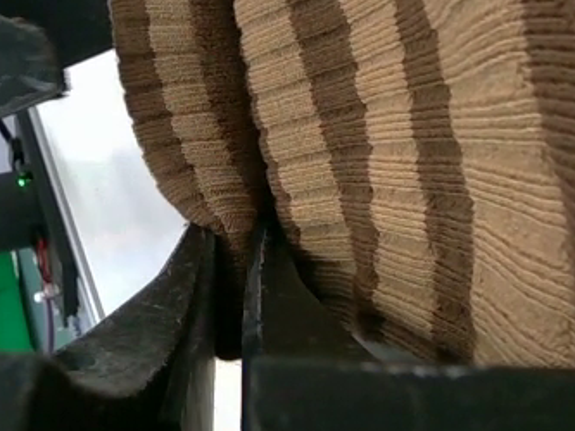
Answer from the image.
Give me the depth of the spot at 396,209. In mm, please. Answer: About 101 mm.
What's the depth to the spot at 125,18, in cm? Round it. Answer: Around 13 cm.
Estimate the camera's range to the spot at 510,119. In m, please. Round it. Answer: 0.07 m, roughly.
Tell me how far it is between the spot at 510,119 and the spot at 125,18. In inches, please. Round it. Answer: roughly 4 in
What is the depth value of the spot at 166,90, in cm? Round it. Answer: Somewhere near 13 cm.
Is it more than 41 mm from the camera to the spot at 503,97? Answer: Yes
